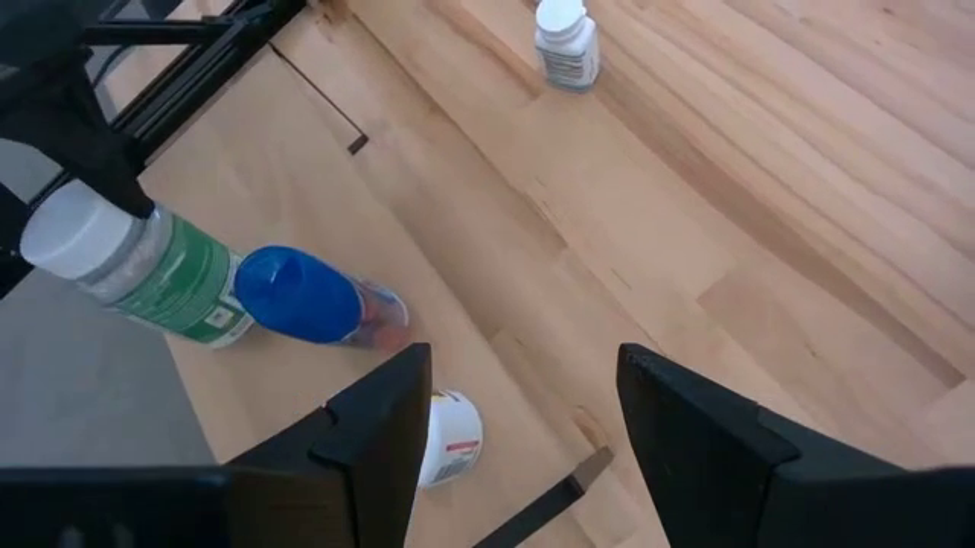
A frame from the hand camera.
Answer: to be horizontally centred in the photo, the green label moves right.
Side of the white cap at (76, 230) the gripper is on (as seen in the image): right
